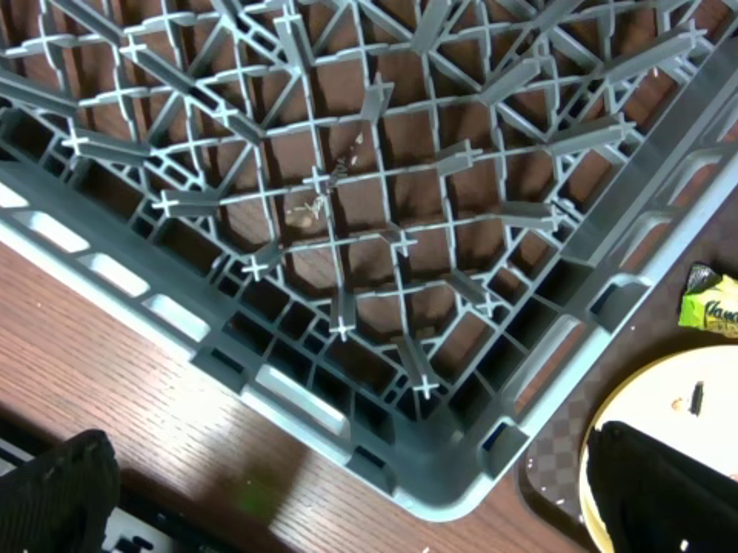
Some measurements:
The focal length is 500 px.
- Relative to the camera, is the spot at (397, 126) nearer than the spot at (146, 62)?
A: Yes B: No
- B
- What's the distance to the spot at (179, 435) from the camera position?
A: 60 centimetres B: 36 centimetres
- B
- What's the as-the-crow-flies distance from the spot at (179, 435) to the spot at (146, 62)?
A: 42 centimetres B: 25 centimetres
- B
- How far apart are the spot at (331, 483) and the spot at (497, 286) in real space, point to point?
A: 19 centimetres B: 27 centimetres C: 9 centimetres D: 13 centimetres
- A
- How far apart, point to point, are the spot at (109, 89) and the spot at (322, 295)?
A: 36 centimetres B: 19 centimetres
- B
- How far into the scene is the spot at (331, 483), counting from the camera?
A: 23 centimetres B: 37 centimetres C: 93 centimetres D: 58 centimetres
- B
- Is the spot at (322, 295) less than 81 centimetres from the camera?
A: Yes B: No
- A
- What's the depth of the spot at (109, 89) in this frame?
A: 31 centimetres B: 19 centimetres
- A
